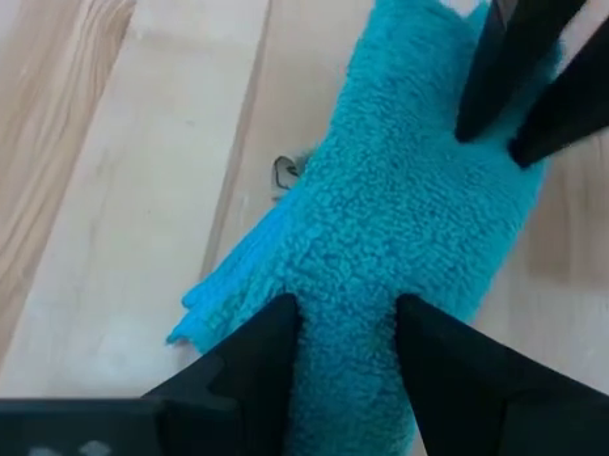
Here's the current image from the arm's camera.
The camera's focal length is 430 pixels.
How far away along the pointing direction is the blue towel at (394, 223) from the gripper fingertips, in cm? 0.7 cm
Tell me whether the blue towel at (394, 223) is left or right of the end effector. right
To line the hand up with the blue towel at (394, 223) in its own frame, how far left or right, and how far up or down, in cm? right 1.4 cm / up 2.2 cm
